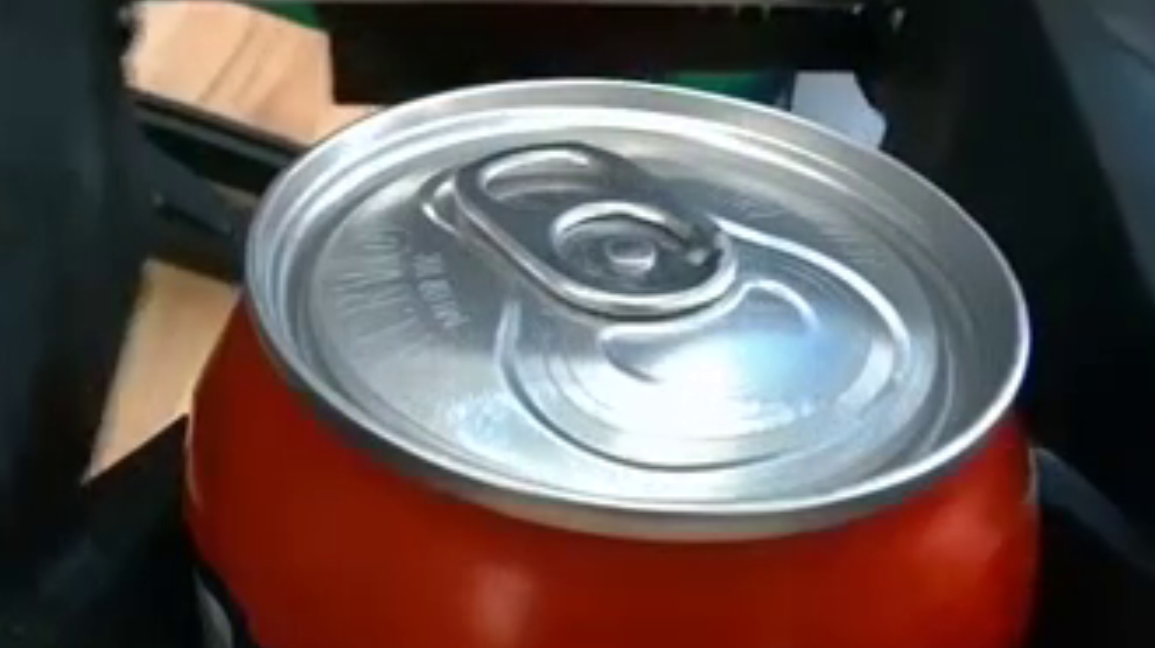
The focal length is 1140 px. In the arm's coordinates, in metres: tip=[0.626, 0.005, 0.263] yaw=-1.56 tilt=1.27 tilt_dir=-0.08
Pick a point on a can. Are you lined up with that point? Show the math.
Can: at (617, 523)
Where the gripper would land if lowered straight down: (614, 476)
Gap right in the image ≈ -0.013 m
Gap up in the image ≈ -0.033 m
Image right, in the arm's axes = (cos(yaw), sin(yaw)) = (cos(-1.56), sin(-1.56)) = (0.011, -1.000)
Image up, in the arm's axes = (-sin(yaw), cos(yaw)) = (1.000, 0.011)
Move = gap right × image right + gap up × image up = -0.013 × (0.011, -1.000) + (-0.033) × (1.000, 0.011) = (-0.033, 0.013) m
Goal = tip + move = (0.626, 0.005) + (-0.033, 0.013) = (0.593, 0.018) m
Length of the move = √((-0.033)² + 0.013²) = 0.035 m
Lined up (within 0.02 m)? 0.035 ≥ 0.02, so no
